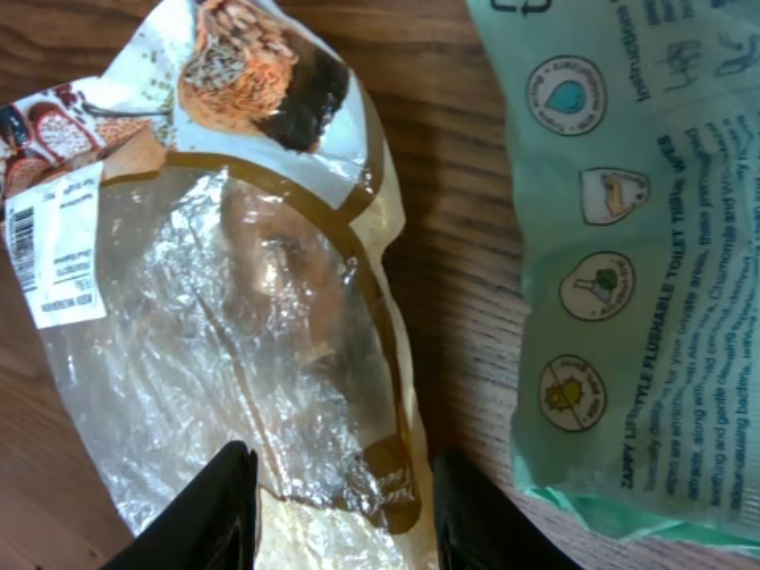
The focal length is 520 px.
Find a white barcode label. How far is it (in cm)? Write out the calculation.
Location: (51, 227)
Edges: (53, 180), (56, 324)
Size in the image = √((56 - 53)² + (324 - 180)²) = 144 px
Actual size ≈ 3.9 cm
Distance from the camera = focal length × actual size / size in the image = 520 × 3.9 / 144 = 14.1 cm
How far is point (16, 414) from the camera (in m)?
0.287
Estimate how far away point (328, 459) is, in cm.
11.9
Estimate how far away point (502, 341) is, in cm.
12.6
